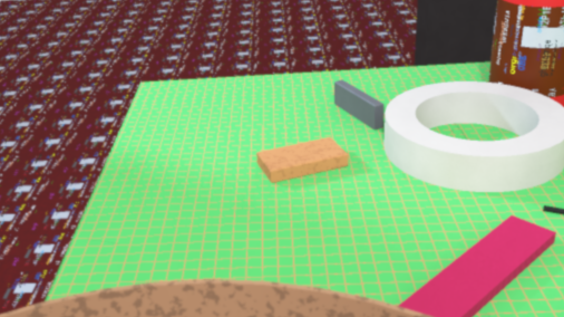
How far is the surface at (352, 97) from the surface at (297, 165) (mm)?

99

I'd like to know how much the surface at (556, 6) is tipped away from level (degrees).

89

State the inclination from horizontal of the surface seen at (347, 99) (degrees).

90

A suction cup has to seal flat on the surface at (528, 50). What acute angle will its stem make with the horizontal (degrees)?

0

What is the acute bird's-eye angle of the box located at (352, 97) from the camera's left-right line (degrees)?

63

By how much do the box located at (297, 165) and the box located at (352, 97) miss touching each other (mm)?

41

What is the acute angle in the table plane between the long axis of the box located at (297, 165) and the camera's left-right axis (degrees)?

20

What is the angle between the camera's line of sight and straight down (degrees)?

62

